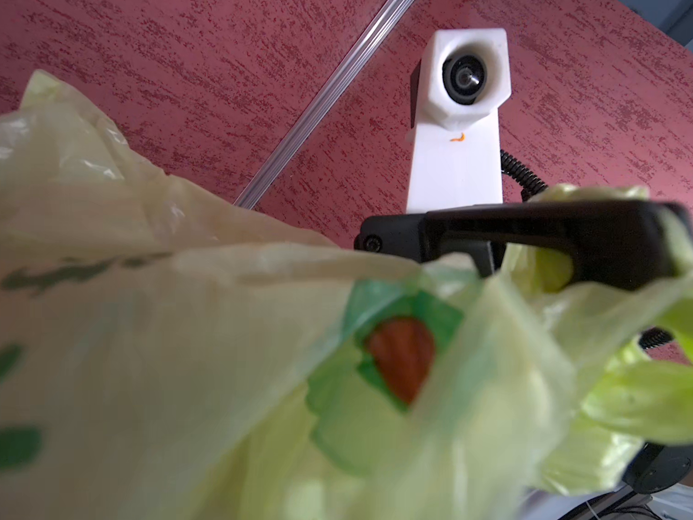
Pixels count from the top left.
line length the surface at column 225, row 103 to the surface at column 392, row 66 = 0.41 meters
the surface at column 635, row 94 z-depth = 0.57 meters
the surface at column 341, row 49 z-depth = 0.72 meters
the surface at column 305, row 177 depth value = 0.83 meters
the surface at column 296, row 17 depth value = 0.58 meters
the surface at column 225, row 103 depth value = 0.62 meters
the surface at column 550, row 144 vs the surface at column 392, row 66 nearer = the surface at column 550, row 144
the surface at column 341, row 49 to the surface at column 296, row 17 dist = 0.17 meters
